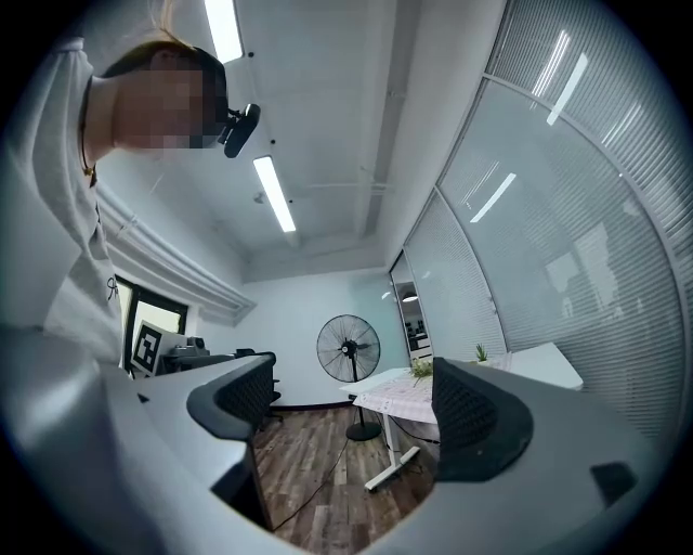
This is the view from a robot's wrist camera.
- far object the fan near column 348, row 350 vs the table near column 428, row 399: The fan
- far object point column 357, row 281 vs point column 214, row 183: Point column 357, row 281
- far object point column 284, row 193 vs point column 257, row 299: Point column 257, row 299
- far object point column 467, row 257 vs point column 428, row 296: Point column 428, row 296
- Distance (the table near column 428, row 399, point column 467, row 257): 117 cm
